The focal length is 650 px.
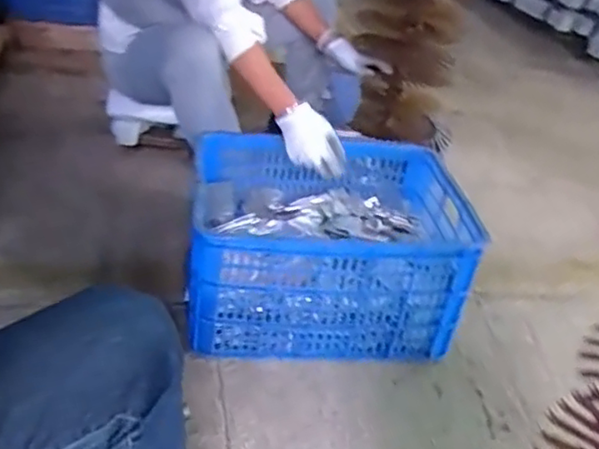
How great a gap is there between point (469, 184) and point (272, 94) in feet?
2.31

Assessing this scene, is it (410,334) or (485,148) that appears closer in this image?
(410,334)

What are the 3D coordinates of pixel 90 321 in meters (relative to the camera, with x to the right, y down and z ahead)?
(-0.163, 0.075, 0.507)

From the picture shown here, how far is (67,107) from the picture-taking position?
169.4cm

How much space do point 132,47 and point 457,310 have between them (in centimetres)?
83.3

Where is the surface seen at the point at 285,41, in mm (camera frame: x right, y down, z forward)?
(-36, -459, 1608)

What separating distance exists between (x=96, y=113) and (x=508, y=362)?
45.87 inches

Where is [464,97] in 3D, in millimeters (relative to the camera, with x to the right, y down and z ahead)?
(519, -402, 2042)

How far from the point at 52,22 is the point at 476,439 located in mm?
1614

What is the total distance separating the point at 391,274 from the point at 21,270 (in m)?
0.65

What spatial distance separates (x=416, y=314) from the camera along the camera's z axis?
1.09 m

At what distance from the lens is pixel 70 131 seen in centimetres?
160.0

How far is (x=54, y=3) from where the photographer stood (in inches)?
72.04

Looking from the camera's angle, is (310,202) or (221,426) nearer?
(221,426)

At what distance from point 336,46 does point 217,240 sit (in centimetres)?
65.8

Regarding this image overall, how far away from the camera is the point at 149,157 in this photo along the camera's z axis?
5.083 ft

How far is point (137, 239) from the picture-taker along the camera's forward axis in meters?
1.39

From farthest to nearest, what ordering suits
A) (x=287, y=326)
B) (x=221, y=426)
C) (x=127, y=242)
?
(x=127, y=242) → (x=287, y=326) → (x=221, y=426)

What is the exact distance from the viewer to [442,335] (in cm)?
113.5

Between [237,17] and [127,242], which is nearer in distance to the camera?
[237,17]

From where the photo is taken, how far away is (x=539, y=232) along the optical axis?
6.331 ft

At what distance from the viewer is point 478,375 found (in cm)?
117.2

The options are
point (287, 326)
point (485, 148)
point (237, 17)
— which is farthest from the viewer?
point (485, 148)
